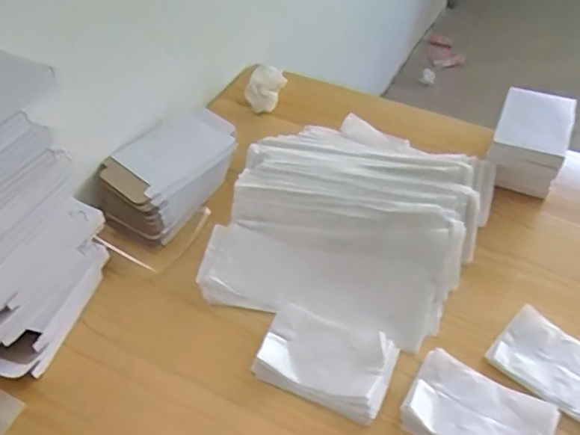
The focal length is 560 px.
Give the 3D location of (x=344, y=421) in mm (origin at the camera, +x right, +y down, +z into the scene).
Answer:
(53, 196, 537)

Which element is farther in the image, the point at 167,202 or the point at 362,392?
the point at 167,202

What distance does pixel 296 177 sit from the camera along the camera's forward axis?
0.674 meters

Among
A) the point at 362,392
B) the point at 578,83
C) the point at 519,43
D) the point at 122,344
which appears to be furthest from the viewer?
the point at 519,43

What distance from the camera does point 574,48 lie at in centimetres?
168.1

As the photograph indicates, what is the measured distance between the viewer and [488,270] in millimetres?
657

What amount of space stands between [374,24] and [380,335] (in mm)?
1141

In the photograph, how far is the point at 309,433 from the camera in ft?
1.747

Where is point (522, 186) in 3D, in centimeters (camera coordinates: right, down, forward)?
(28.8, -3.8, 69.3)

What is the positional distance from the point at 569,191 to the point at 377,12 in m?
0.933

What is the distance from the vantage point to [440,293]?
0.602 meters

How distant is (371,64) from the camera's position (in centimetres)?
156.7

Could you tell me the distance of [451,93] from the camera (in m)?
1.596

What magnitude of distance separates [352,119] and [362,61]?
826 mm

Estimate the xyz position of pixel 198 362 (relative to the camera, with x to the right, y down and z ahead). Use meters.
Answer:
(-0.094, 0.149, 0.576)

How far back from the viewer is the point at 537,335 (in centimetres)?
57.4

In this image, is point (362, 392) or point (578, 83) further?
point (578, 83)

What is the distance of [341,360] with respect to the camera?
568mm

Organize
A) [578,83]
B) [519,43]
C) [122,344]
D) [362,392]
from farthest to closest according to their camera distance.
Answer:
[519,43] → [578,83] → [122,344] → [362,392]

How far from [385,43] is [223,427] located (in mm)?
1280

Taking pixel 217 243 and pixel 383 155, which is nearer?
pixel 217 243

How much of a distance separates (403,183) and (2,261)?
426 mm

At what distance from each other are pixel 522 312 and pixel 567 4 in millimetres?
1549
